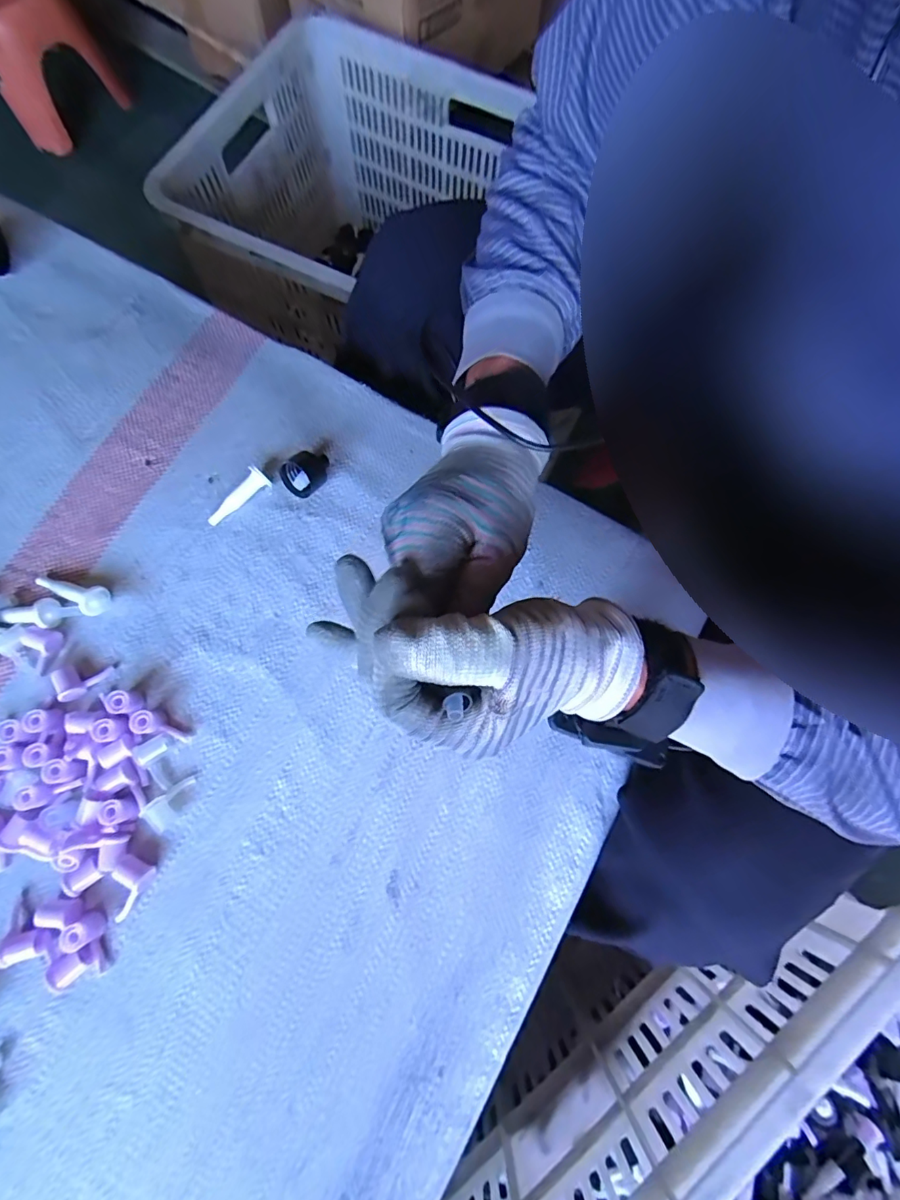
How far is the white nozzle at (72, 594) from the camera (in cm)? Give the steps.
Edges: (36, 584), (112, 597)
Real size ≈ 5.7 cm
Apparent size = √((112 − 36)² + (597 − 584)²) = 77 px
Focal length ≈ 500 px
Distance = focal length × real size / apparent size = 500 × 5.7 / 77 = 37.0 cm
